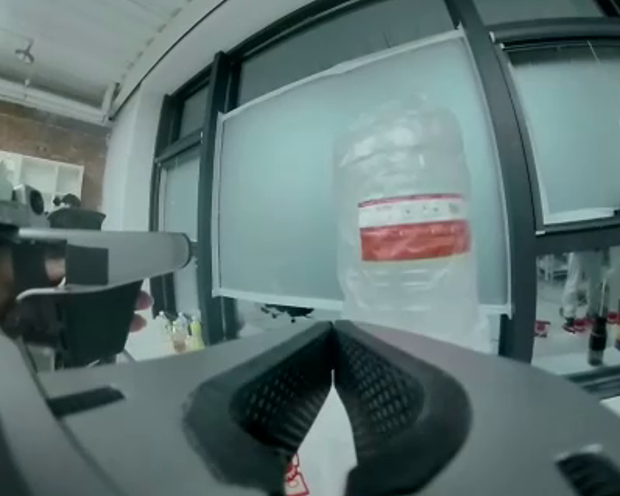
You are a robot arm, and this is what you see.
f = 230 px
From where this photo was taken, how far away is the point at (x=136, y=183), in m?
1.847 m

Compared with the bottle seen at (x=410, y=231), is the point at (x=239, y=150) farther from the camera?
yes

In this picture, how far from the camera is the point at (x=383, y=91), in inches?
34.9 in

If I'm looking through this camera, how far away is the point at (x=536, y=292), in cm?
59.5 cm

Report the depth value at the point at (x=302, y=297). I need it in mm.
1193 mm

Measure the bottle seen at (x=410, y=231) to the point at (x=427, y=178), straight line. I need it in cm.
8.6 cm

